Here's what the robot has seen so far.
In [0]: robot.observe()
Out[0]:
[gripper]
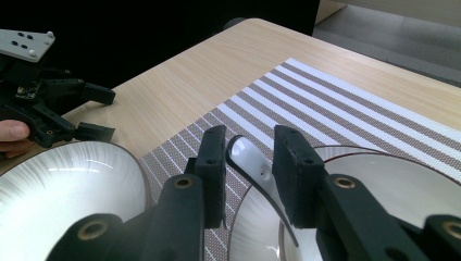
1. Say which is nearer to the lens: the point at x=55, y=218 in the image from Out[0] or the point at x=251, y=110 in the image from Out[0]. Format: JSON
{"answer": "point at x=55, y=218 in the image from Out[0]"}
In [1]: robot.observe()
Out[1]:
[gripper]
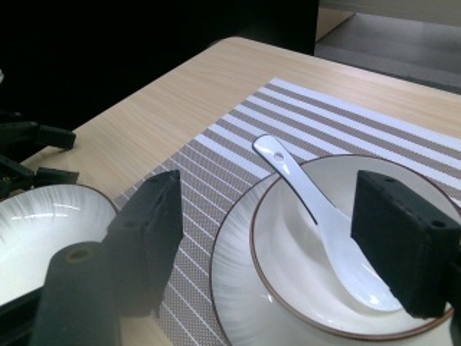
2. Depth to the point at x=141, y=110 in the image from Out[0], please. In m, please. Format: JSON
{"answer_m": 0.336}
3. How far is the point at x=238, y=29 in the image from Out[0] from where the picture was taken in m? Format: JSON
{"answer_m": 0.457}
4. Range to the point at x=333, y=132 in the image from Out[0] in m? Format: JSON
{"answer_m": 0.264}
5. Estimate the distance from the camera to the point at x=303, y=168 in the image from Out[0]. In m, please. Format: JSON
{"answer_m": 0.074}
